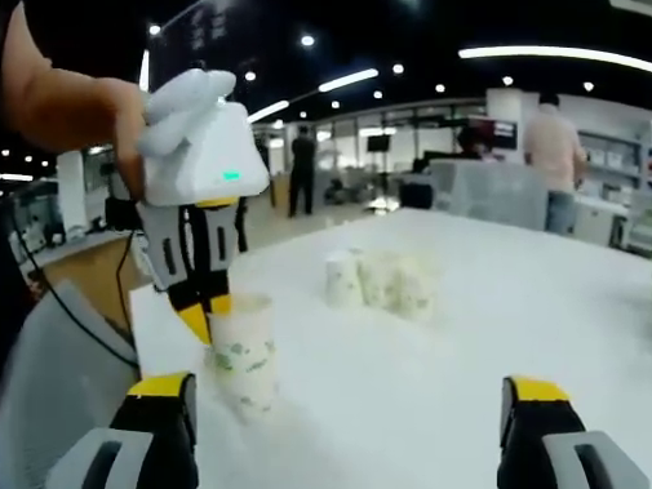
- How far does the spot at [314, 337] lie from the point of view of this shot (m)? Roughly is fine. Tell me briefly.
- Estimated at 0.4 m.
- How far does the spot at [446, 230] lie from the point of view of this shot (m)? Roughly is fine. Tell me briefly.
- Estimated at 0.9 m.
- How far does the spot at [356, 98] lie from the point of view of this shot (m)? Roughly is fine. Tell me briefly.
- Estimated at 5.4 m.
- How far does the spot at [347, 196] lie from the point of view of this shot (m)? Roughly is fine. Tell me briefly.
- Estimated at 5.7 m.
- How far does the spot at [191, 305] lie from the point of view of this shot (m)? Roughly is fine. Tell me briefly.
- Estimated at 0.2 m.
